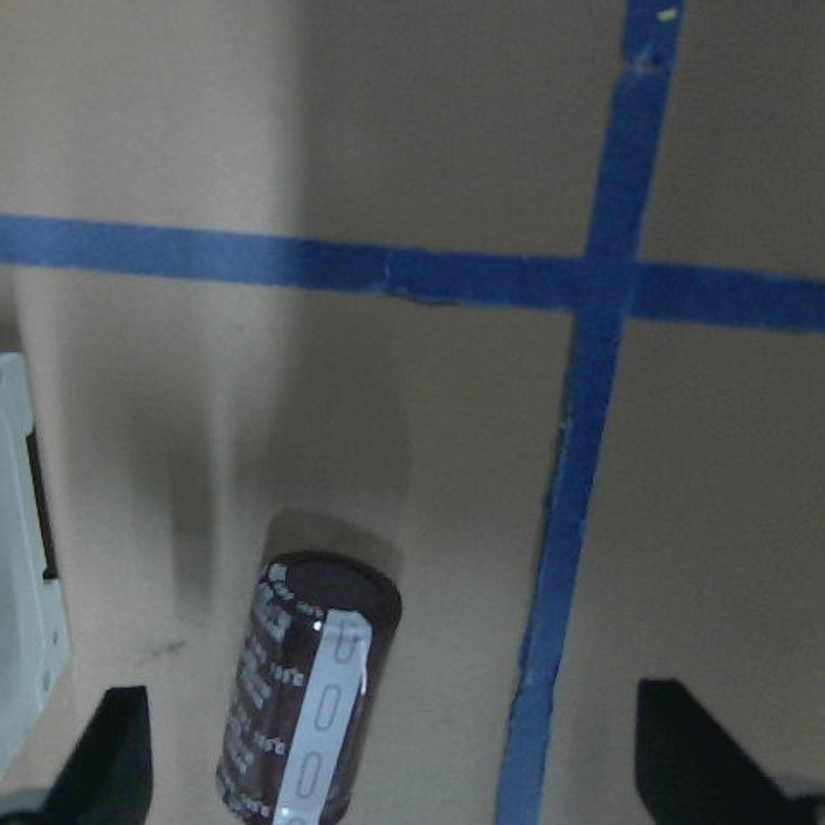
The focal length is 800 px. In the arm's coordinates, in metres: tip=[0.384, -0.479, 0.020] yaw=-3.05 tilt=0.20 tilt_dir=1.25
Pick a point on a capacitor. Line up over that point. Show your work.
Capacitor: at (305, 688)
Spot straight below the gripper: (386, 700)
Gap right in the image ≈ -0.015 m
Gap up in the image ≈ 0.006 m
Image right, in the arm's axes = (cos(yaw), sin(yaw)) = (cos(-3.05), sin(-3.05)) = (-0.996, -0.091)
Image up, in the arm's axes = (-sin(yaw), cos(yaw)) = (0.091, -0.996)
Move = gap right × image right + gap up × image up = -0.015 × (-0.996, -0.091) + 0.006 × (0.091, -0.996) = (0.015, -0.005) m
Target = tip + move = (0.384, -0.479) + (0.015, -0.005) = (0.399, -0.484) m
Length of the move = √(0.015² + (-0.005)²) = 0.016 m
Lined up to begin with (within 0.02 m)? 0.016 < 0.02, so yes
